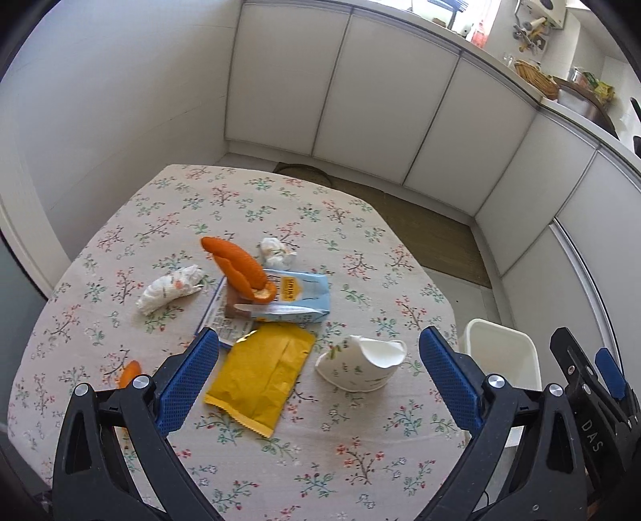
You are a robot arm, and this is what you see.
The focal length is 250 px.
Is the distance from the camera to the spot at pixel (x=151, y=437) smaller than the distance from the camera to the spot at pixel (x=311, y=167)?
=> yes
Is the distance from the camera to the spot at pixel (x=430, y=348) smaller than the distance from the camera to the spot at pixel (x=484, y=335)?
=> yes
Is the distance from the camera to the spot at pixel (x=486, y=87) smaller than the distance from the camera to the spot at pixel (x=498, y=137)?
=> yes
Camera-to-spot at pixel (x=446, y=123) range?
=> 0.734 m
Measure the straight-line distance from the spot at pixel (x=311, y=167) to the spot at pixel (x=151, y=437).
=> 1.064 m
